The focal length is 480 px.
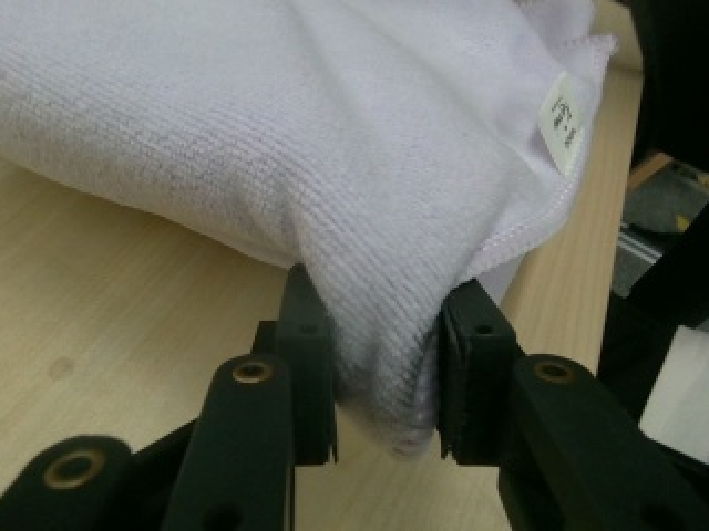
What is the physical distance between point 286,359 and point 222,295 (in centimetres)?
8.4

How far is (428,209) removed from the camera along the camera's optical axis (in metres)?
0.091

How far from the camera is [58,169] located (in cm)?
9.7

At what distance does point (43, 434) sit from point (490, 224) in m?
0.122

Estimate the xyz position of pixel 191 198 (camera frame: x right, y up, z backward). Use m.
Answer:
(-0.032, 0.013, -0.093)

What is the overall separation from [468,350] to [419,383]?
1.5cm

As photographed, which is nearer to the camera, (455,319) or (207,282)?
(455,319)

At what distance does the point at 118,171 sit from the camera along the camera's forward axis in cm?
9.3

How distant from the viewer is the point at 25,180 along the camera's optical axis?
153 millimetres

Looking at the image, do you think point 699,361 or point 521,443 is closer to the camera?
point 521,443

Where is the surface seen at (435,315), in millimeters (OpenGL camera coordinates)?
(14, -9, -87)

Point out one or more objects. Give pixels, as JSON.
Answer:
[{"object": "small label", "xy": [563, 122]}]

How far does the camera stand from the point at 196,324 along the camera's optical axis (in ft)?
0.480

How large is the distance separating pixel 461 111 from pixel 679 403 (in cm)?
20.9

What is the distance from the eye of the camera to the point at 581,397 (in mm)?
66

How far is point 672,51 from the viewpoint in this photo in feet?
1.008

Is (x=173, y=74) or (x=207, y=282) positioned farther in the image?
(x=207, y=282)

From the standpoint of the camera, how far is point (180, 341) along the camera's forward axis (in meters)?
0.142
